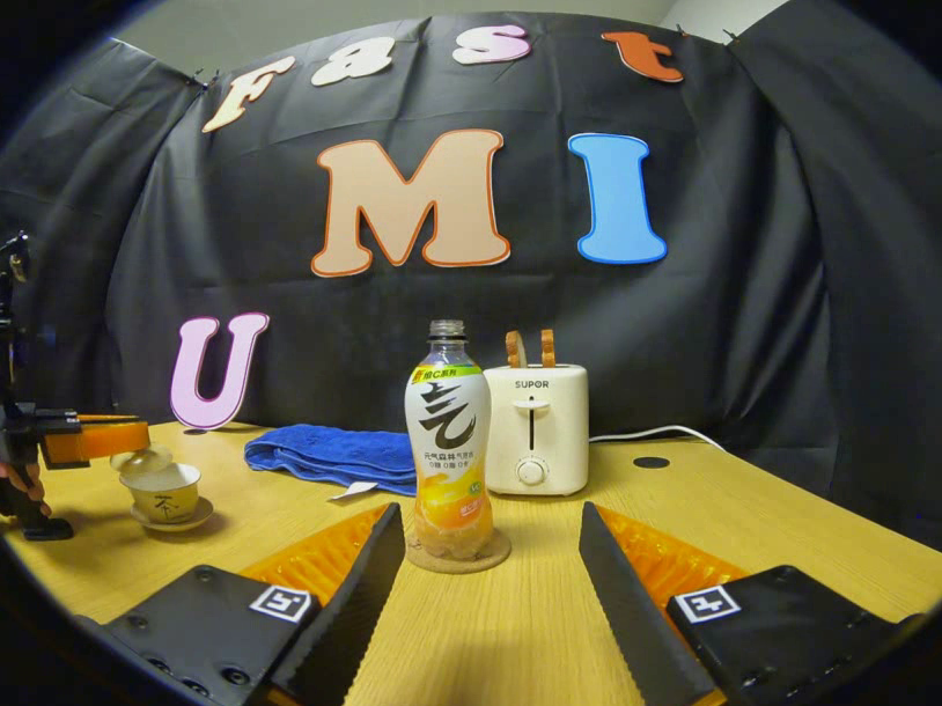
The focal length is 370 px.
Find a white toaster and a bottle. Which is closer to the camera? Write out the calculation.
White toaster: pixel (538, 392), depth ≈ 39.3 cm
Bottle: pixel (446, 398), depth ≈ 24.7 cm
Compare the depths: 24.7 < 39.3
Closer: bottle
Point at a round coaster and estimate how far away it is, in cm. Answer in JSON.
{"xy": [497, 549], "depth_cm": 27.3}
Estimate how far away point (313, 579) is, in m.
0.08
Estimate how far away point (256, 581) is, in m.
0.06
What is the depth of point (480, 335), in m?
0.72
